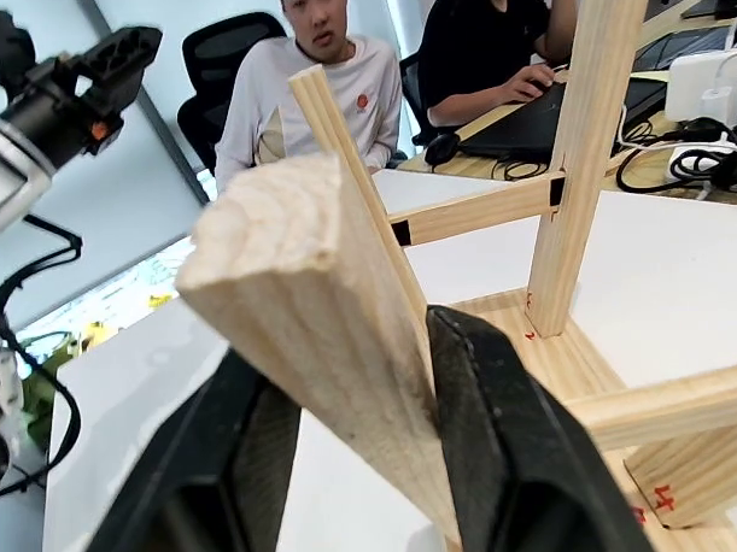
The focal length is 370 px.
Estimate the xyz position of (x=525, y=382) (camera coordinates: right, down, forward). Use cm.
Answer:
(2.6, 1.8, 6.1)

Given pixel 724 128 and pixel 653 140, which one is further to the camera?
pixel 653 140

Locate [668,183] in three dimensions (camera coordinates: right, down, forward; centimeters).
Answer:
(34.5, -10.6, 42.5)

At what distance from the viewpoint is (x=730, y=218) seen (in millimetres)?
356

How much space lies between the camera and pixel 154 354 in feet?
1.708

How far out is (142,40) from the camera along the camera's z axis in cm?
28.0

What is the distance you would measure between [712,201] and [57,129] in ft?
1.993

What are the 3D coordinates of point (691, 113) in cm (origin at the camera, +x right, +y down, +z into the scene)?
(41.5, -20.8, 47.5)

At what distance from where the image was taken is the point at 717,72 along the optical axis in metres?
0.435

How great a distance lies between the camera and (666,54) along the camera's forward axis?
0.791m

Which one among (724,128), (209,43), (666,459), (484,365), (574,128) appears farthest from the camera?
(209,43)

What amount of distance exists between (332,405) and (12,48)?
35.2cm

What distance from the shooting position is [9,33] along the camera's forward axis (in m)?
0.252

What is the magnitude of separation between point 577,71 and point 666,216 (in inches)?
10.88

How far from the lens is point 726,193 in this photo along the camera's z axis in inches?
15.66

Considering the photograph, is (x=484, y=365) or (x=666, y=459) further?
(x=666, y=459)

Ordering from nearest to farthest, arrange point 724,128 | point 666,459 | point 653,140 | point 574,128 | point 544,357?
point 666,459
point 574,128
point 544,357
point 724,128
point 653,140

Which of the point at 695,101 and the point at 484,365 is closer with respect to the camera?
the point at 484,365

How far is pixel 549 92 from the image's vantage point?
2.684 ft

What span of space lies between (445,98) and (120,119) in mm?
1017

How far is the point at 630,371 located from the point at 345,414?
0.280 m

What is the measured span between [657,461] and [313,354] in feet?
0.715

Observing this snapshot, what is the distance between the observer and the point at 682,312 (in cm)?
29.1
